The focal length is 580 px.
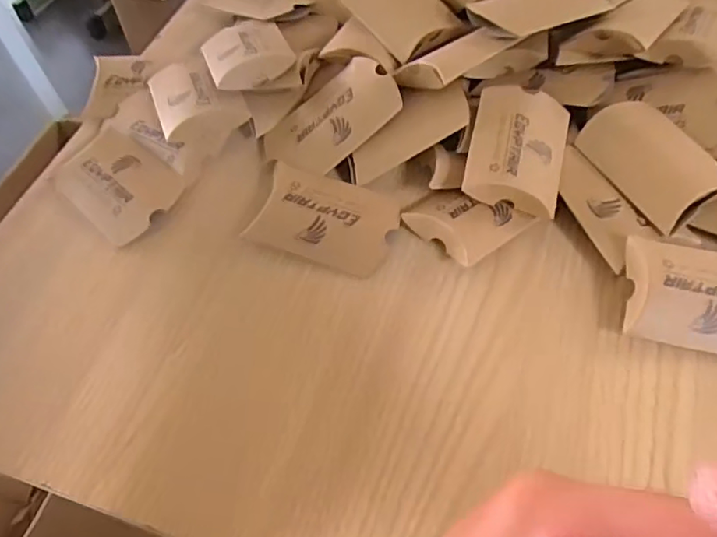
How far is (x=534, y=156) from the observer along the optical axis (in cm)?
34.5

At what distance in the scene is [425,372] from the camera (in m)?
0.308

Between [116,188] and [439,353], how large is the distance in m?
0.228

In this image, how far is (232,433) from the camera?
297mm

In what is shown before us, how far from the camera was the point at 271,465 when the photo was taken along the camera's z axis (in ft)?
0.939

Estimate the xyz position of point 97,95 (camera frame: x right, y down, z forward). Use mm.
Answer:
(-192, -128, 426)

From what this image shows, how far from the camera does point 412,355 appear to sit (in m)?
0.313

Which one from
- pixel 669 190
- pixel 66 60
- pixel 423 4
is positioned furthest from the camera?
pixel 66 60

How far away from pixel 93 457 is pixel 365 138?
23.9 cm

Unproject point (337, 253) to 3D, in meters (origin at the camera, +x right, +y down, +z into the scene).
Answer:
(-0.013, -0.009, 0.342)

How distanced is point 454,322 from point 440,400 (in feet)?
0.151

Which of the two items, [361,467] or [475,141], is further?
[475,141]

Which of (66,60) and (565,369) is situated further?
(66,60)

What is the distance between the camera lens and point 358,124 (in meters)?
0.369

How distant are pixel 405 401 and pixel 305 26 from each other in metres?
0.319

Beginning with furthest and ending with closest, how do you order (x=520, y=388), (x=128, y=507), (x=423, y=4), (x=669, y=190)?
(x=423, y=4), (x=669, y=190), (x=520, y=388), (x=128, y=507)

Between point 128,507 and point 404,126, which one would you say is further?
point 404,126

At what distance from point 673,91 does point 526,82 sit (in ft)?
0.297

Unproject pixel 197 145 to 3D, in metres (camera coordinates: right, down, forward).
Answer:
(-0.107, -0.082, 0.385)

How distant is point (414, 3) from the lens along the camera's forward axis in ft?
1.346

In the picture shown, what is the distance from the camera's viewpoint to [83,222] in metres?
0.366

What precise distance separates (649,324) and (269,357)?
0.202 metres

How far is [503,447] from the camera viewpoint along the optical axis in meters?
0.285
